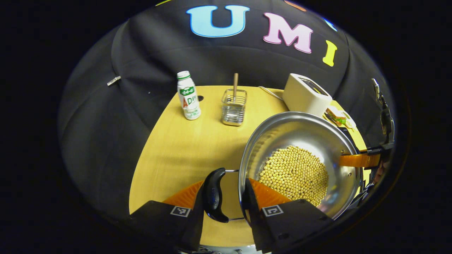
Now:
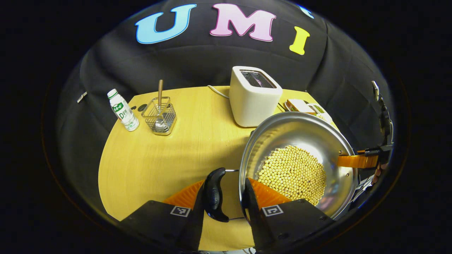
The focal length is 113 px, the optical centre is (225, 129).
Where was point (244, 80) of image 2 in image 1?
[308, 87]
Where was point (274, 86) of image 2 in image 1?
[326, 94]
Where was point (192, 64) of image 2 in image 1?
[246, 64]
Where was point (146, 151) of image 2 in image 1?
[217, 140]
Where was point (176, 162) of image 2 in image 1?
hidden
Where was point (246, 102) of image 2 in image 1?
[310, 104]
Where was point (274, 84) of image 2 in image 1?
[325, 92]
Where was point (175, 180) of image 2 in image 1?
hidden
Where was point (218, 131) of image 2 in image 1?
hidden
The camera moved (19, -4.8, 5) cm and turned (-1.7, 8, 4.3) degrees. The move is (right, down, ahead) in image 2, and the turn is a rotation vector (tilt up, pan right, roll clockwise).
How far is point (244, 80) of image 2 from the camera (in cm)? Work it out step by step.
Same point in image 1: (308, 87)
Lens distortion: too large to triangulate
Depth ≈ 28.3 cm
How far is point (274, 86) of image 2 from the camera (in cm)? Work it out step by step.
Same point in image 1: (326, 94)
Lens distortion: too large to triangulate
Depth ≈ 28.1 cm
